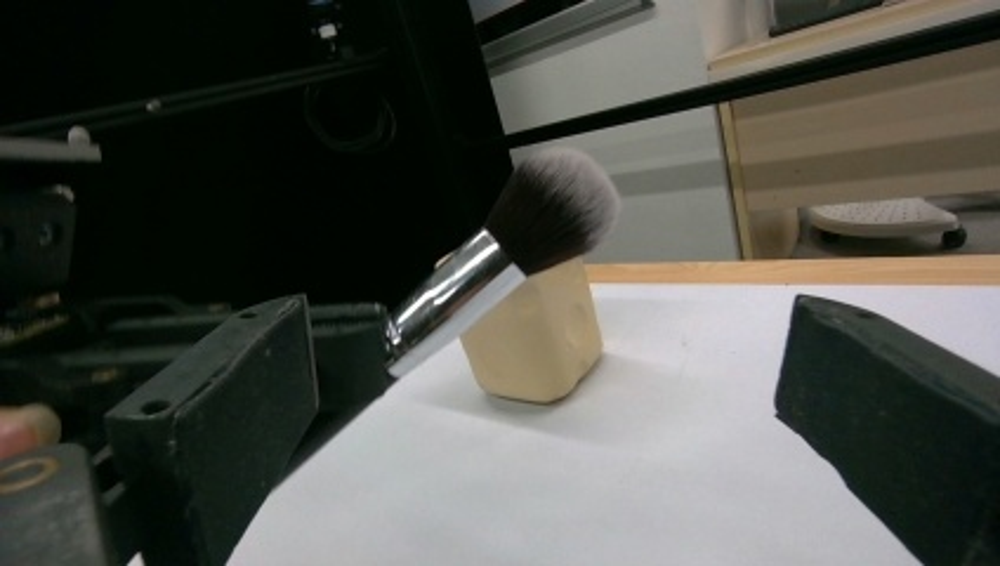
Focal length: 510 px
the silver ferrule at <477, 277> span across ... 18 mm.
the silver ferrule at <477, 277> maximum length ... 45 mm.
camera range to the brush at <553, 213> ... 142 mm.
